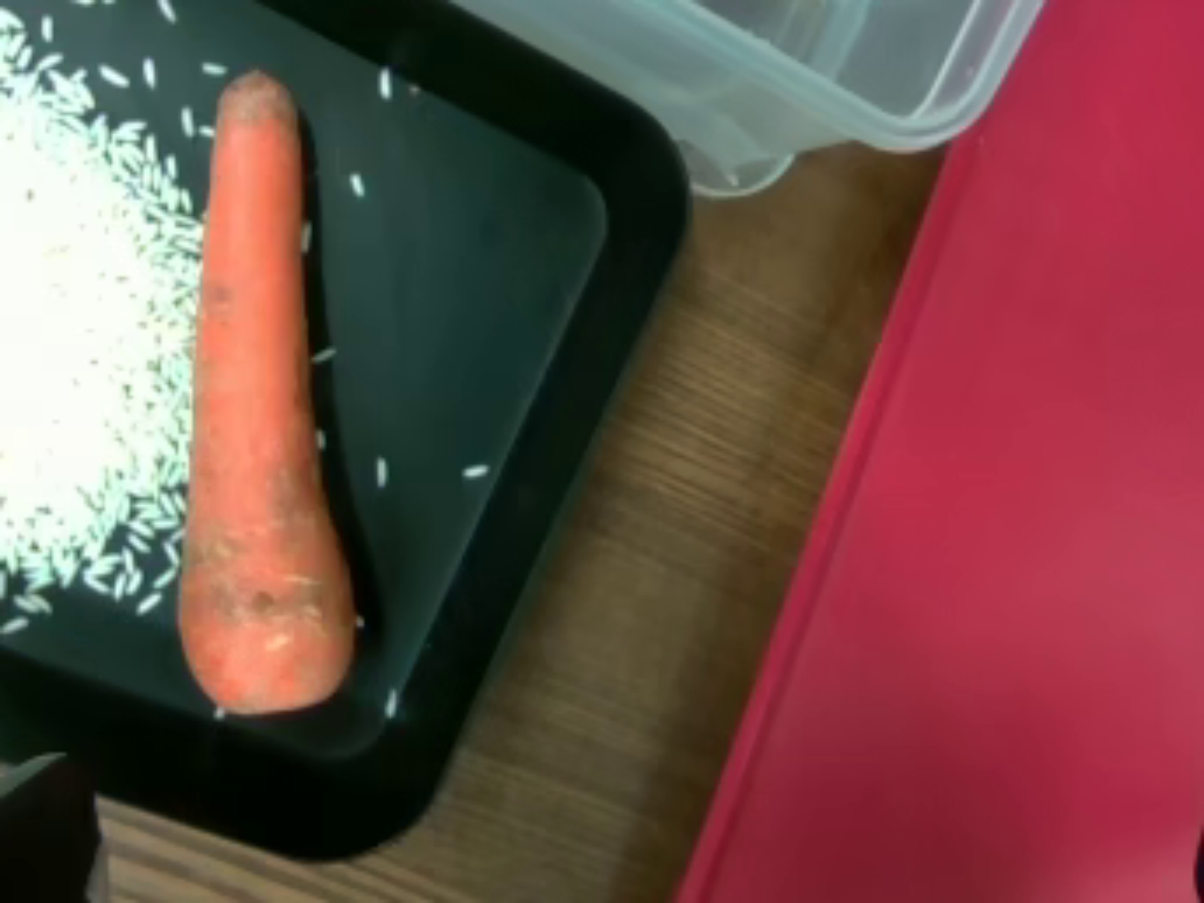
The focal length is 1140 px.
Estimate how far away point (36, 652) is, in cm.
26.6
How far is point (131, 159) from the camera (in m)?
0.266
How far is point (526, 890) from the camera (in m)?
0.306
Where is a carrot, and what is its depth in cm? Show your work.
Location: (264, 617)
Edges: (266, 78), (266, 712)
Span in pixels = 712 - 78 = 634 px
Actual span ≈ 14.5 cm
Depth = focal length × actual span / span in pixels = 1140 × 14.5 / 634 = 26.1 cm
